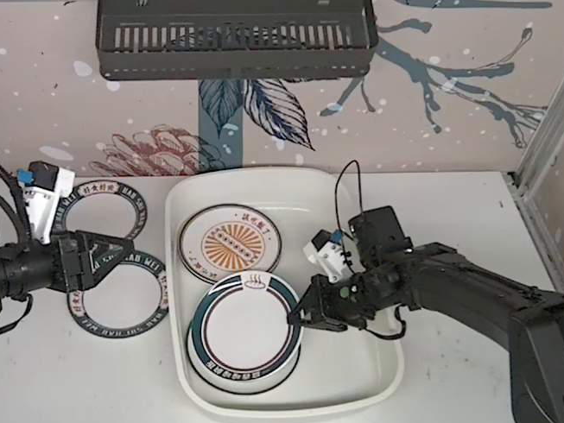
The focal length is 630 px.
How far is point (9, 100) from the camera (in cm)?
113.4
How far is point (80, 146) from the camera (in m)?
1.221
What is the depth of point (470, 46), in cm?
106.5
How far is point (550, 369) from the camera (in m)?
0.526
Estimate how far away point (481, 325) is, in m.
0.622
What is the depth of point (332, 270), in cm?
90.7
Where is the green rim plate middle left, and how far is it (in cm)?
(129, 302), 108.9 cm
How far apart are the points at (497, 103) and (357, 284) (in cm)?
54.3
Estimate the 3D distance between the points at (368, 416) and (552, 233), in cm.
56.9
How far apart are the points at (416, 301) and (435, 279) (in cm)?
4.3
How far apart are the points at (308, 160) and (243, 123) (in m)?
0.164
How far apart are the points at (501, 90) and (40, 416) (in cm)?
95.2
